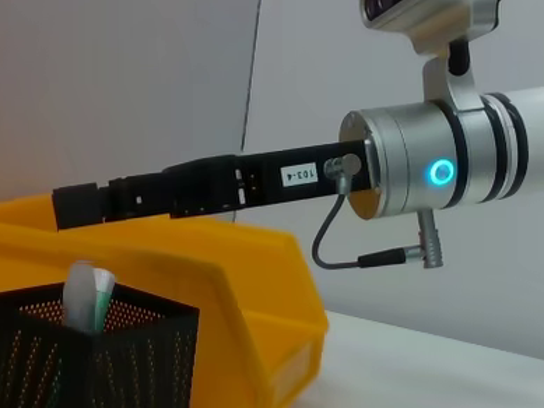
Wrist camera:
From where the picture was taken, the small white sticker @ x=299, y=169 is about 408 millimetres away.
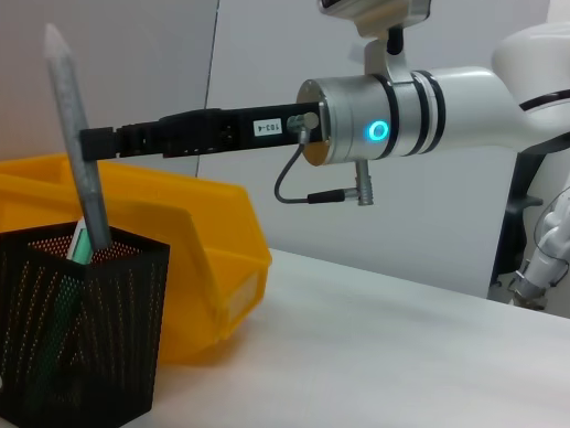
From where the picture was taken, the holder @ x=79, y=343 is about 359 millimetres away.
